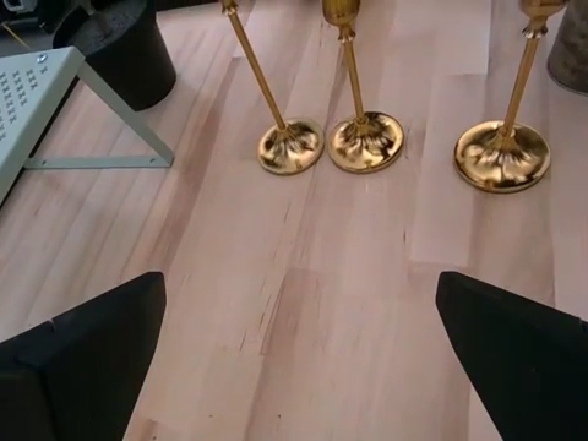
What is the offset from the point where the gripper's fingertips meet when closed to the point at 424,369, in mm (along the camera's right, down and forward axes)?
(82, 78, 155)

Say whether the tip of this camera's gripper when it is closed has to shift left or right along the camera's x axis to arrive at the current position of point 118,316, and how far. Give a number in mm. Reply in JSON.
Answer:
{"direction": "left", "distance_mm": 38}

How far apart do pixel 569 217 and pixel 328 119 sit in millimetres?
213

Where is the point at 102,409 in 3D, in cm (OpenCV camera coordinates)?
(-3.6, 3.6, 7.2)

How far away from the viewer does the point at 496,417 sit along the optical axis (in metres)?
0.088

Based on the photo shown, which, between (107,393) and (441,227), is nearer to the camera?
(107,393)

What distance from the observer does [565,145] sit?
1.038 ft

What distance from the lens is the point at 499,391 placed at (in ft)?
0.283

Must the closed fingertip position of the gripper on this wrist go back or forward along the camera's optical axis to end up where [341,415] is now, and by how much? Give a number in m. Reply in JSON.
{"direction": "forward", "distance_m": 0.154}

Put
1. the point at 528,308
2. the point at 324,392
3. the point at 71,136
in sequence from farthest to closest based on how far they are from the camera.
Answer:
the point at 71,136
the point at 324,392
the point at 528,308

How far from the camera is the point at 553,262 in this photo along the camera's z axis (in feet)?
0.910

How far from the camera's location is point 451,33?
1.328ft

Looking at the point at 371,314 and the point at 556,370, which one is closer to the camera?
the point at 556,370

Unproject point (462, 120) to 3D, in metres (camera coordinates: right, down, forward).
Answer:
(0.145, -0.086, 0.352)

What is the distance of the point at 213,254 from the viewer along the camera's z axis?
0.351 m

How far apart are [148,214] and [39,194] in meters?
0.175

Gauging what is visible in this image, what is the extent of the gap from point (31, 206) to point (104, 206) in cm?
11.4

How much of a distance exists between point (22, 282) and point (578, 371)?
18.51 inches

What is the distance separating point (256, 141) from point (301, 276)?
0.158 metres

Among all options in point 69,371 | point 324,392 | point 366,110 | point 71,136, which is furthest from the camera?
point 71,136

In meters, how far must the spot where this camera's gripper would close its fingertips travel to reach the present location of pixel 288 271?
0.216

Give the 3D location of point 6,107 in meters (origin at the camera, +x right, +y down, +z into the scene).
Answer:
(-0.214, -0.085, 0.280)

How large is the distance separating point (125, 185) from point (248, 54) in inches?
8.63

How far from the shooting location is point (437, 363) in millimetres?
265

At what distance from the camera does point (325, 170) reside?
14.31 inches

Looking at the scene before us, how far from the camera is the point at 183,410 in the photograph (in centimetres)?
29.1

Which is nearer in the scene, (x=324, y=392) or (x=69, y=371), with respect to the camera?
(x=69, y=371)
